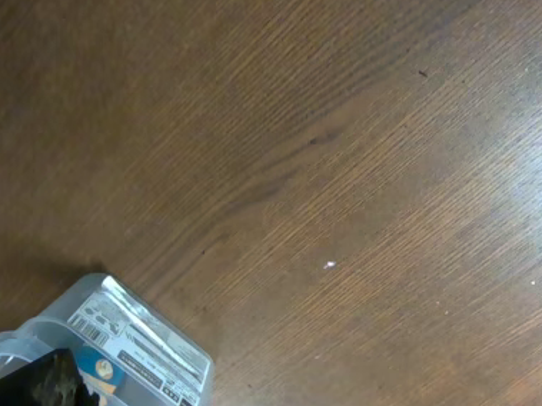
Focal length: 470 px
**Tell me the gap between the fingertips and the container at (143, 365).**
About 207 mm.

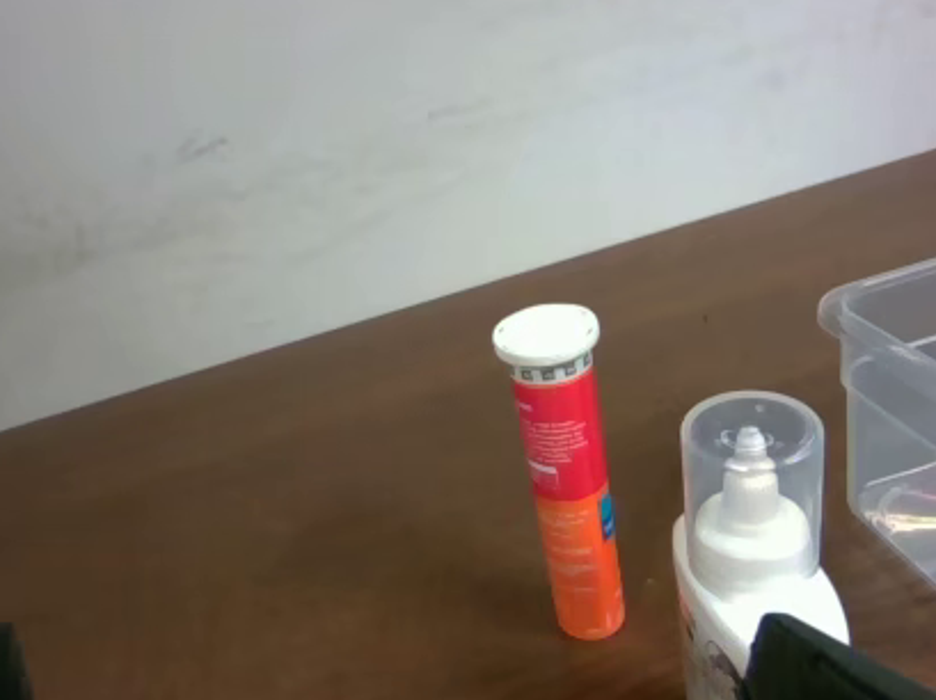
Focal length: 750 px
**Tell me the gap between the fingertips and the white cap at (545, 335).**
About 162 mm.

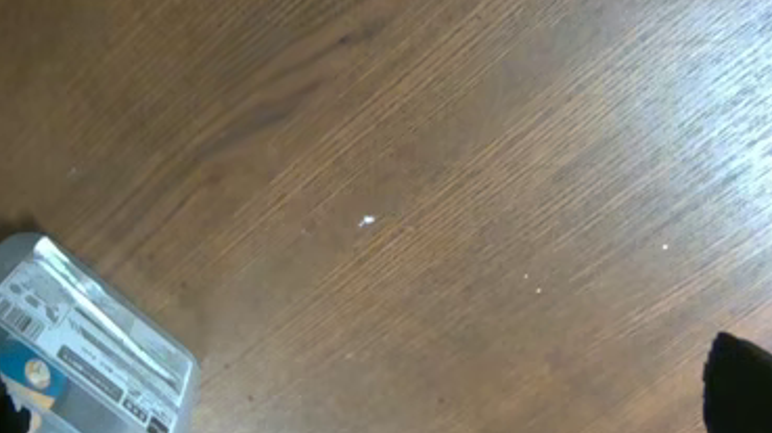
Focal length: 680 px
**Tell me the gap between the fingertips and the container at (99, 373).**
About 206 mm.

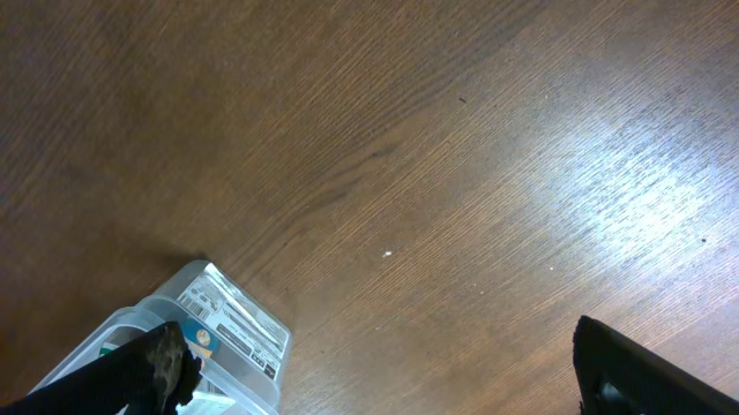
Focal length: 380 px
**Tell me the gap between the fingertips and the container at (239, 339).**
About 205 mm.

